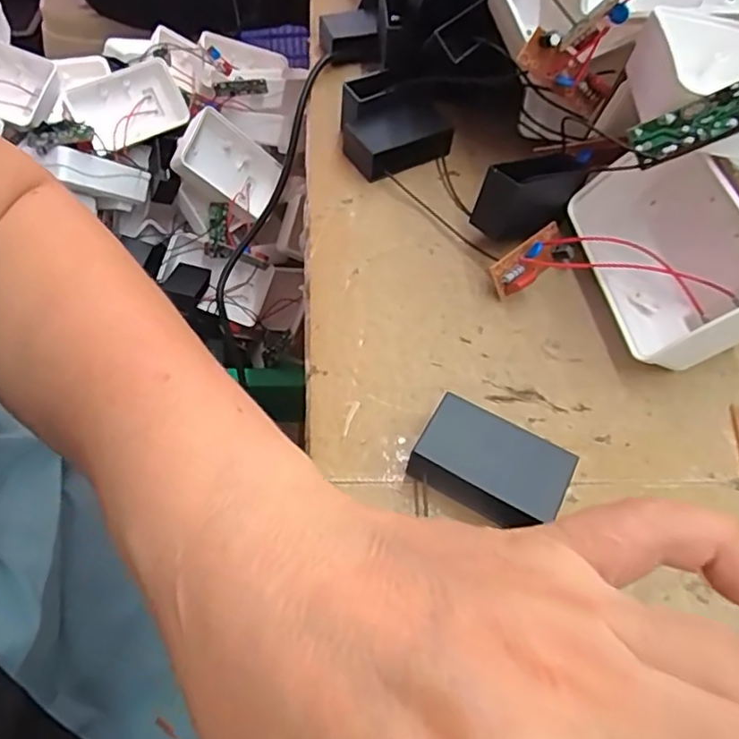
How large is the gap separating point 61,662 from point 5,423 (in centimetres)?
13.8

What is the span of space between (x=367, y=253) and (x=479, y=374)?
77mm

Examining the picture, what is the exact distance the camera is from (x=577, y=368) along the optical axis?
0.260 metres

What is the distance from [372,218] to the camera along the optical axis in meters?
0.298

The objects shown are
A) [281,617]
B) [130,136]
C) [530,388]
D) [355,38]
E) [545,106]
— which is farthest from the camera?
[130,136]

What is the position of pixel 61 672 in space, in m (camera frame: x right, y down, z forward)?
(-0.173, 0.169, 0.344)

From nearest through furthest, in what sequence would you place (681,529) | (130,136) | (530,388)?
1. (681,529)
2. (530,388)
3. (130,136)

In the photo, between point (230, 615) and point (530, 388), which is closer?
point (230, 615)

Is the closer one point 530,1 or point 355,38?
point 530,1

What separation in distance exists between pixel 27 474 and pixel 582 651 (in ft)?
1.075

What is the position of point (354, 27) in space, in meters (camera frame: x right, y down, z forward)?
(-0.009, -0.205, 0.362)

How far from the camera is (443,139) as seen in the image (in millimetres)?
319

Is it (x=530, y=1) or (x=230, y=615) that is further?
(x=530, y=1)

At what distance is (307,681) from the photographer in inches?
4.44

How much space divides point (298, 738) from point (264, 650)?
1.5 cm

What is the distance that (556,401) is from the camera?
250 millimetres

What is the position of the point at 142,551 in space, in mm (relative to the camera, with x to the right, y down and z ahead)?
(-53, 42, 142)

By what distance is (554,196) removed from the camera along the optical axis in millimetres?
290

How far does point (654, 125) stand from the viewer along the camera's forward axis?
225 millimetres

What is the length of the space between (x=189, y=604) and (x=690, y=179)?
253 millimetres

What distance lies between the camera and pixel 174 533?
0.140m

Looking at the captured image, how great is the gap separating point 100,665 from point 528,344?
0.980ft

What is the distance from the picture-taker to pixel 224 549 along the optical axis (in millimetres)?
135
